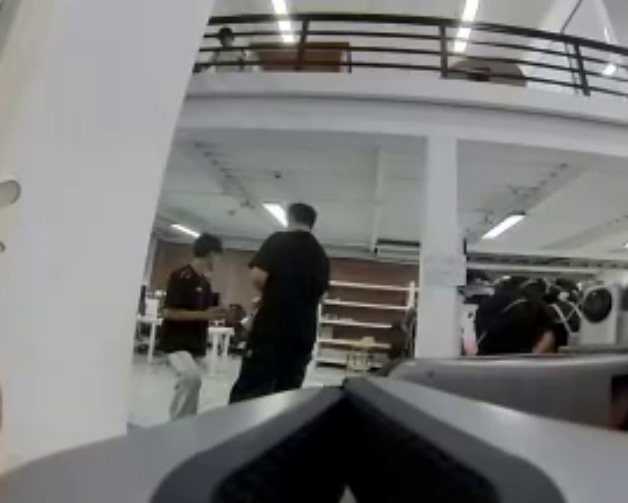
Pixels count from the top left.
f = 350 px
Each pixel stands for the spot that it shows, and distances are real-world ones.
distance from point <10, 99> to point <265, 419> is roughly 0.389 m
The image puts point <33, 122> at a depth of 0.317 m.
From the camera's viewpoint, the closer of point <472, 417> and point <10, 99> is point <472, 417>.
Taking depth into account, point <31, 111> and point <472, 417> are 0.462 m apart.
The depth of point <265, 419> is 0.088 m.
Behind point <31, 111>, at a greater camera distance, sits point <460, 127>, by 2.103 m.
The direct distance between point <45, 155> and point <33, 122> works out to 0.042 m.
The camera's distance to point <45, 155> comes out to 0.345 m.
